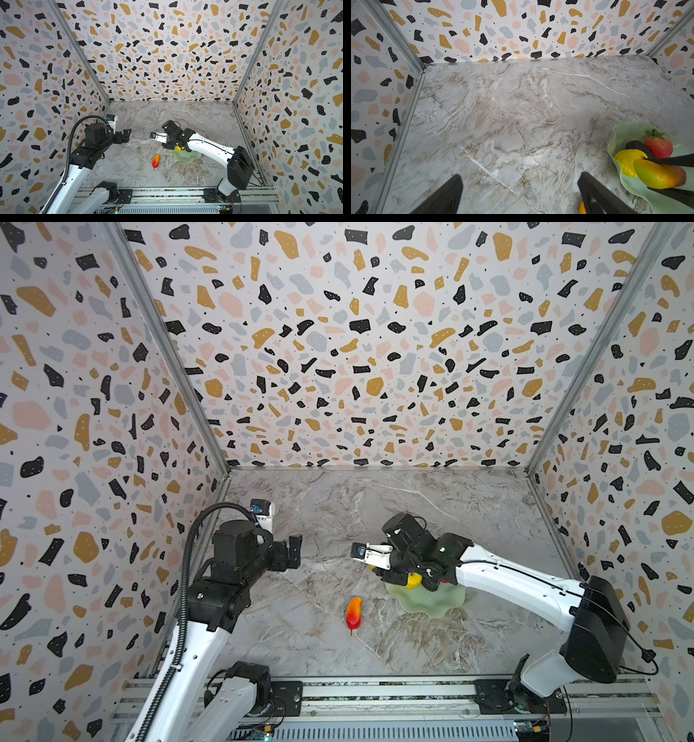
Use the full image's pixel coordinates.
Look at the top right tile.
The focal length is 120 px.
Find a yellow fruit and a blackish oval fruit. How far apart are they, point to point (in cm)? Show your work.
Yellow fruit: at (626, 162), depth ≈ 30.8 cm
Blackish oval fruit: at (637, 146), depth ≈ 33.7 cm
Difference across the image ≈ 6.6 cm
Depth difference = 33.7 − 30.8 = 2.9 cm
Total distance = √(difference across the image² + depth difference²) = √(6.6² + 2.9²) = 7.2 cm
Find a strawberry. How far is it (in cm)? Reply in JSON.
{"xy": [659, 146], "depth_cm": 31.9}
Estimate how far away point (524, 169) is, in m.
0.333
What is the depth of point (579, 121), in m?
0.421
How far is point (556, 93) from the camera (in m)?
0.478
